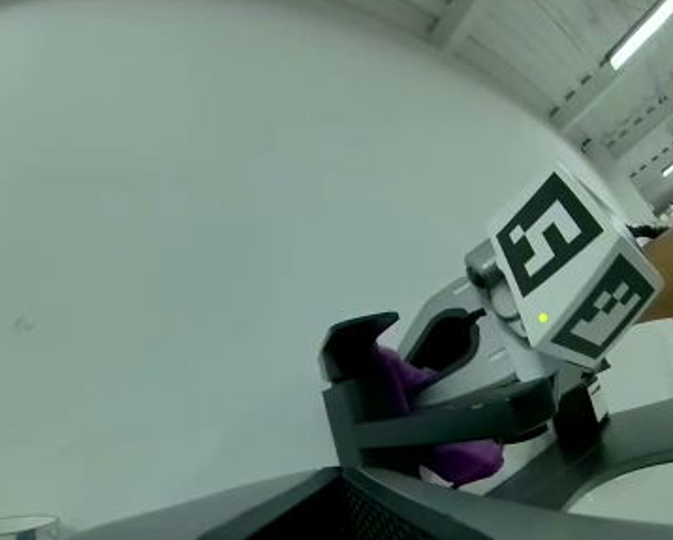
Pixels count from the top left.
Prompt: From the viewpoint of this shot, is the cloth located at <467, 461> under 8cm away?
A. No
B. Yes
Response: A. No

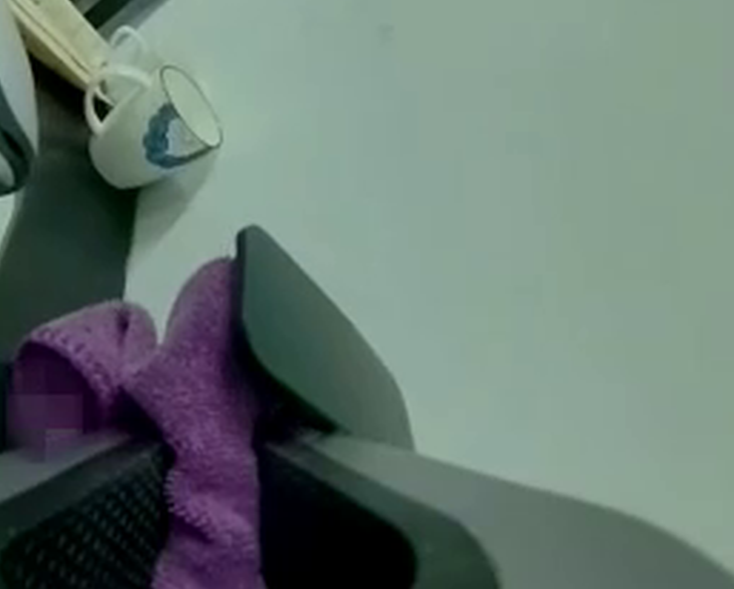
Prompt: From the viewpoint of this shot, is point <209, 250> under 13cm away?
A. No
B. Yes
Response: A. No

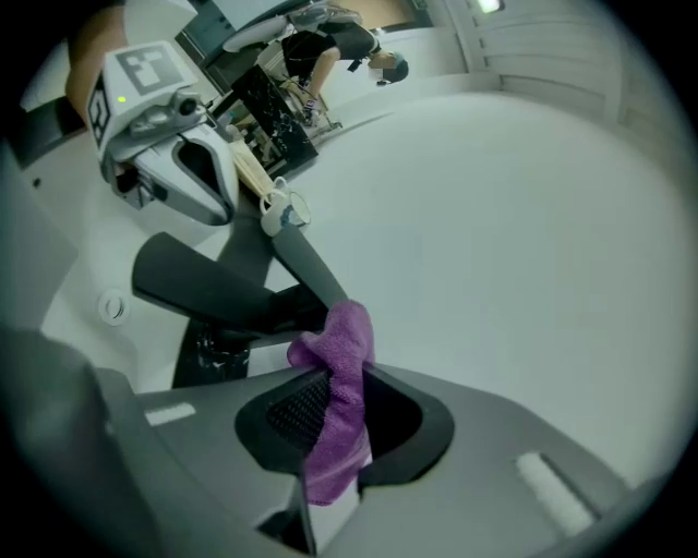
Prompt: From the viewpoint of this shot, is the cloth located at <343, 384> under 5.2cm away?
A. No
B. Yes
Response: A. No

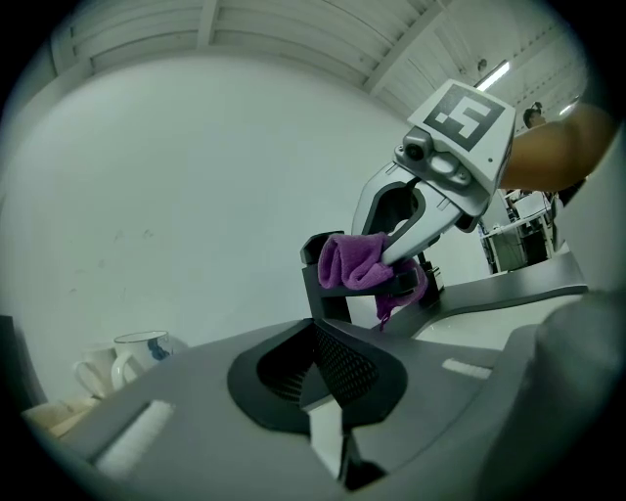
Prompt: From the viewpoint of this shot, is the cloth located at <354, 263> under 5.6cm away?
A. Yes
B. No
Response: B. No

